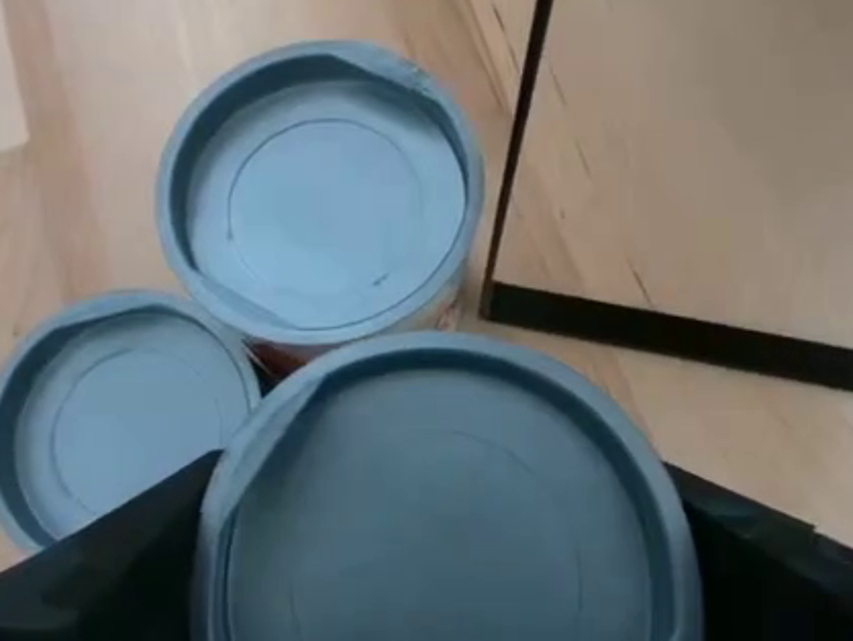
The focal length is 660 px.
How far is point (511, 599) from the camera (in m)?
0.086
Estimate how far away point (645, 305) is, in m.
0.175
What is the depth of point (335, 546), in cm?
8.9
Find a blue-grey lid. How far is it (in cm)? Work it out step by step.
Location: (445, 568)
Opposite edges: (201, 528), (686, 528)
Size in the image = 686 − 201 = 485 px
Real size ≈ 6.1 cm
Depth = focal length × real size / size in the image = 660 × 6.1 / 485 = 8.3 cm
